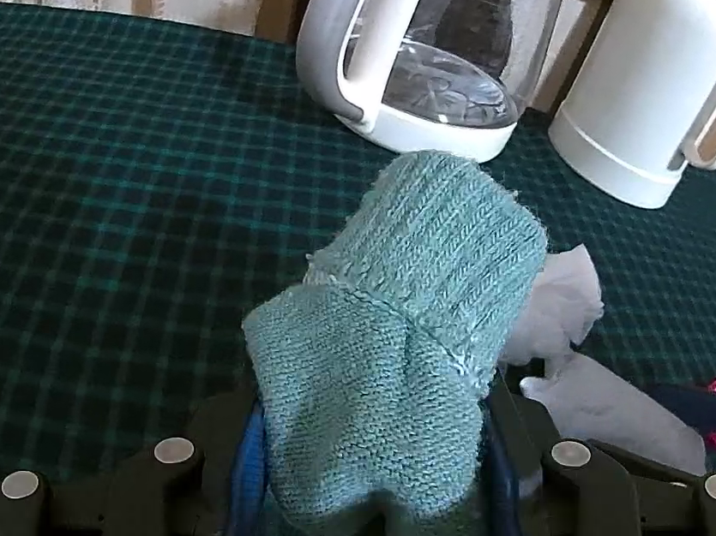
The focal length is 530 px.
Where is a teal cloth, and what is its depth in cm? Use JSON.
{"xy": [375, 359], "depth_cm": 8.4}
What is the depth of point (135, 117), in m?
0.294
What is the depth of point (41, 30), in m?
0.339
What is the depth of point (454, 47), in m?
0.310
